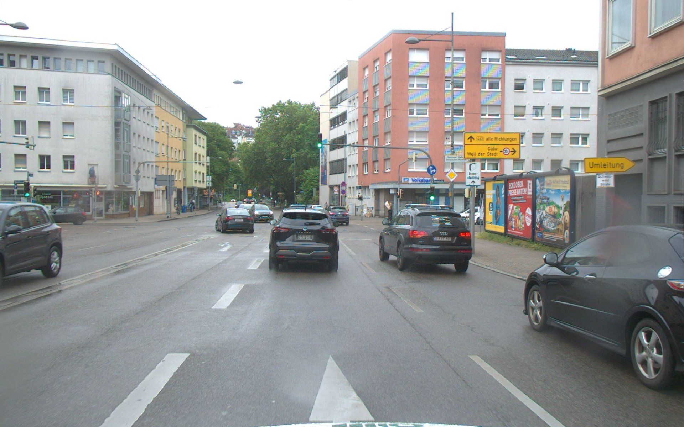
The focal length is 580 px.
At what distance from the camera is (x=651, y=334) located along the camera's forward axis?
5.30 m

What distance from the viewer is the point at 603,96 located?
18.4 meters

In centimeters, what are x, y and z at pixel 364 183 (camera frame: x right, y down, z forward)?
(203, -313, 7022)

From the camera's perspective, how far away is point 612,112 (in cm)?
1803

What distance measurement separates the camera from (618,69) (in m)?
17.4

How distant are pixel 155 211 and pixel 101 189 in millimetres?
16942

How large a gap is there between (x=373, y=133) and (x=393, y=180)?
27.7 feet

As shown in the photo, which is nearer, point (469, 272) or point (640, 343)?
point (640, 343)

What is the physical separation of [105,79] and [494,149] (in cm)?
4412

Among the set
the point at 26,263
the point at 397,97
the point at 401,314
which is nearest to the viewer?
the point at 401,314

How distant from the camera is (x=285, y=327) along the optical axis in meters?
7.86

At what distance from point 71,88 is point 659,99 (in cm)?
5129

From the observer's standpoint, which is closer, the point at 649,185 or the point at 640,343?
the point at 640,343

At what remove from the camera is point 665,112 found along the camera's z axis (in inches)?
610

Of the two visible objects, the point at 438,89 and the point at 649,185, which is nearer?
the point at 649,185

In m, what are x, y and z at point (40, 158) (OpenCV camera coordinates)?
(-28.33, -4.53, 53.07)

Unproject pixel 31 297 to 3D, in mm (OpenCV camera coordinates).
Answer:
(-5523, 1455, 10035)

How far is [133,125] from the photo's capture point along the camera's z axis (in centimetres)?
6145

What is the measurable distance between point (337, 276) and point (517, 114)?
52870 millimetres

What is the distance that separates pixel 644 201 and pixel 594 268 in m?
11.0

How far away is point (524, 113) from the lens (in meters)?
62.3

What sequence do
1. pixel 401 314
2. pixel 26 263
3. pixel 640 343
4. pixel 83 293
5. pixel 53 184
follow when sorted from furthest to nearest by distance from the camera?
pixel 53 184 > pixel 26 263 > pixel 83 293 > pixel 401 314 > pixel 640 343

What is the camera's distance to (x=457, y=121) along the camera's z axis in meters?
61.2
